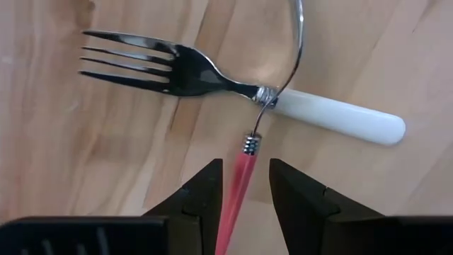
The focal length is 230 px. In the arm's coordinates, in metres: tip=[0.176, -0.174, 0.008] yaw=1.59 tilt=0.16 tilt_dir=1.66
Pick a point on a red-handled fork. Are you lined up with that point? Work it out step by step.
Red-handled fork: pixel (242, 178)
Going straight down, the gripper lands at: (240, 152)
Error right in the picture ≈ 0.001 m
Error up in the picture ≈ -0.015 m
Picture right, in the arm's axes = (cos(yaw), sin(yaw)) = (cos(1.59), sin(1.59)) = (-0.019, 1.000)
Picture up, in the arm's axes = (-sin(yaw), cos(yaw)) = (-1.000, -0.019)
Move = error right · picture right + error up · picture up = 0.001 · (-0.019, 1.000) + (-0.015) · (-1.000, -0.019) = (0.015, 0.001) m
Target = tip + move = (0.176, -0.174) + (0.015, 0.001) = (0.191, -0.173) m
Length of the move = √(0.015² + 0.001²) = 0.015 m
Lined up (within 0.02 m)? 0.015 < 0.02, so yes
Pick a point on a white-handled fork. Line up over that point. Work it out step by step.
White-handled fork: pixel (333, 117)
Going straight down, the gripper lands at: (240, 152)
Error right in the picture ≈ 0.052 m
Error up in the picture ≈ 0.018 m
Picture right, in the arm's axes = (cos(yaw), sin(yaw)) = (cos(1.59), sin(1.59)) = (-0.019, 1.000)
Picture up, in the arm's axes = (-sin(yaw), cos(yaw)) = (-1.000, -0.019)
Move = error right · picture right + error up · picture up = 0.052 · (-0.019, 1.000) + 0.018 · (-1.000, -0.019) = (-0.019, 0.052) m
Target = tip + move = (0.176, -0.174) + (-0.019, 0.052) = (0.157, -0.122) m
Length of the move = √((-0.019)² + 0.052²) = 0.055 m
Already lined up (within 0.02 m)? 0.055 ≥ 0.02, so no
